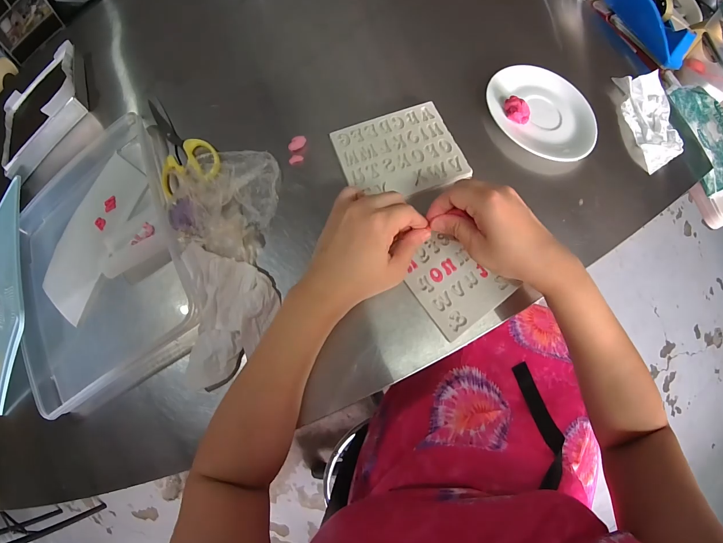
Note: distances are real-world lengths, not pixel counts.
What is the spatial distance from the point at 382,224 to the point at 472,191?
0.258 feet

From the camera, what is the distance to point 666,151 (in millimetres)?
337

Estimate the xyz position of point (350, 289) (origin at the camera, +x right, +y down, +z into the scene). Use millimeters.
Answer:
(-9, 14, 273)

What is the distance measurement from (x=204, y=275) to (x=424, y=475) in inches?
11.72

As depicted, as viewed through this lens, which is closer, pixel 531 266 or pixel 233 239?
pixel 531 266

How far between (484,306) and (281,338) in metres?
0.188

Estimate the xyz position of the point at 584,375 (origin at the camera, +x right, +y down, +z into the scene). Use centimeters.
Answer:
(19.1, 9.3, 25.3)

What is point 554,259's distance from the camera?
246 mm

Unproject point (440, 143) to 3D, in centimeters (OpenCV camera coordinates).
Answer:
(8.5, -13.9, 36.1)

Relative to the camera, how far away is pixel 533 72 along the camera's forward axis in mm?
377

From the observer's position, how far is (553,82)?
0.371 meters

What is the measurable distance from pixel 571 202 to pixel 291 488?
1.142 metres

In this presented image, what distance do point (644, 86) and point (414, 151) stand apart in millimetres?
404

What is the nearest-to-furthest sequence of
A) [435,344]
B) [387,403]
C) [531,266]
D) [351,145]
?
[531,266] → [435,344] → [351,145] → [387,403]

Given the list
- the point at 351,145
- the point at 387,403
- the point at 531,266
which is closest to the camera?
the point at 531,266

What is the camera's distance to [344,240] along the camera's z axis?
27.2cm

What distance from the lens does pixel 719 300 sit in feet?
3.407

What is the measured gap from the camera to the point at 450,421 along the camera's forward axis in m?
0.394

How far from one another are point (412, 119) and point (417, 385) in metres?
0.331

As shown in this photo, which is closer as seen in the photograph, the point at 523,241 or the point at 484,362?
the point at 523,241

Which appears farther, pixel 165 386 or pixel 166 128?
pixel 166 128

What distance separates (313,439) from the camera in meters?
1.027

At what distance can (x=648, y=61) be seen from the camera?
42.0 cm
